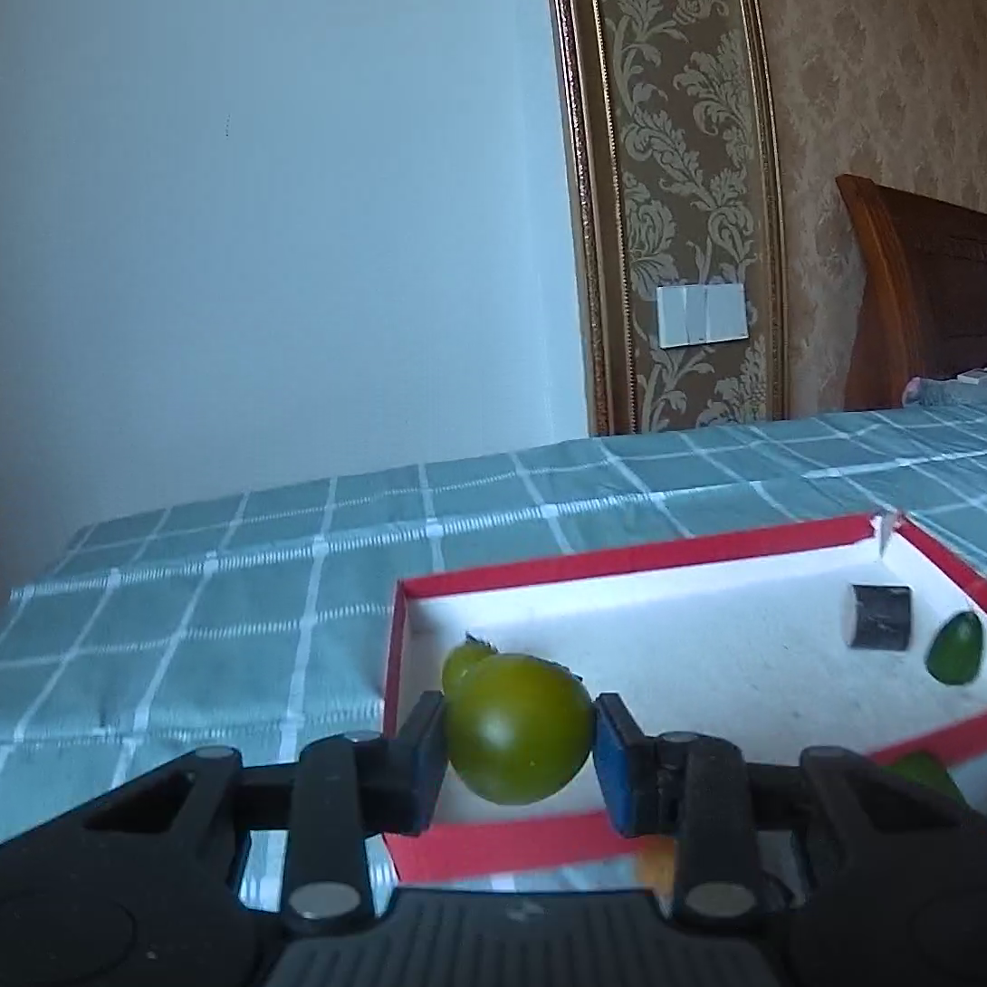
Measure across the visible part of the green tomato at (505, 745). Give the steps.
Physical size ≈ 3.3 cm
Edge pixels: (489, 801), (531, 656)
Size in pixels = √((531 − 489)² + (801 − 656)²) = 151 px
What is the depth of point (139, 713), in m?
0.319
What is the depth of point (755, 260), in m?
0.953
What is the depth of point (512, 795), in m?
0.136
